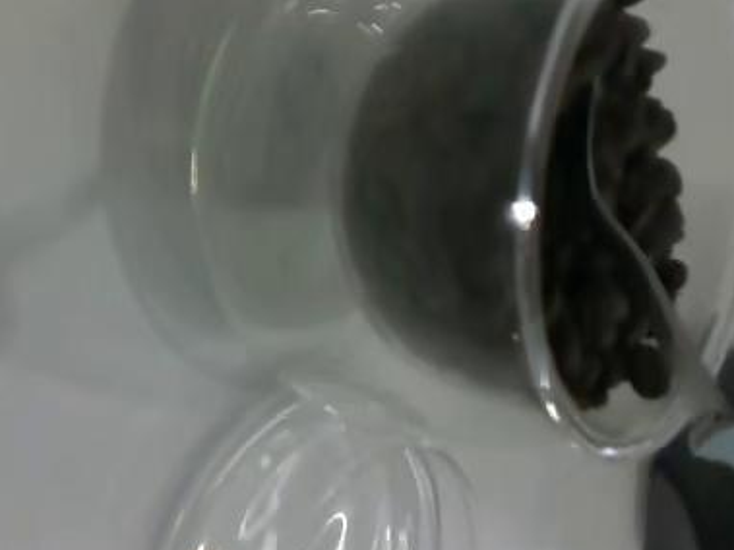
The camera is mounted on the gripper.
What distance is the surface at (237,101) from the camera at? That's 232 millimeters.
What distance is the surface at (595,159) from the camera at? That's 195 millimeters.
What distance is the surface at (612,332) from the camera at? That's 201 millimeters.
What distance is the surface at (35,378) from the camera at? That's 205 millimeters.
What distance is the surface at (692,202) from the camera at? That's 235 millimeters.
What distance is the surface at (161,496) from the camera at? That's 231 millimeters.
